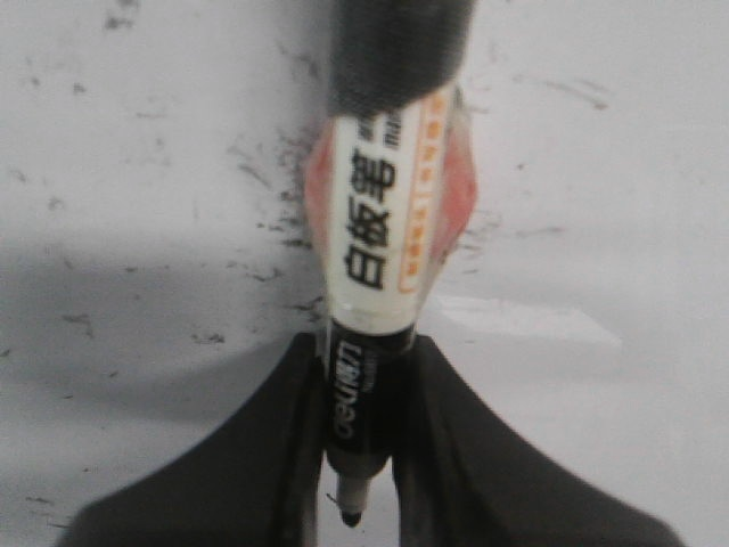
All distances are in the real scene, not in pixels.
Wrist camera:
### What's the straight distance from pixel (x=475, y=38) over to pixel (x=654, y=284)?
About 62 millimetres

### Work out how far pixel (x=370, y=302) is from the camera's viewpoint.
About 90 millimetres

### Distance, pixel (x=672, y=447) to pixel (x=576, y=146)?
About 86 millimetres

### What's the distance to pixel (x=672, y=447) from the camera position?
About 139 millimetres

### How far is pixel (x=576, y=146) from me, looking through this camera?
About 100 millimetres

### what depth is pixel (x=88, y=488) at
About 148 millimetres

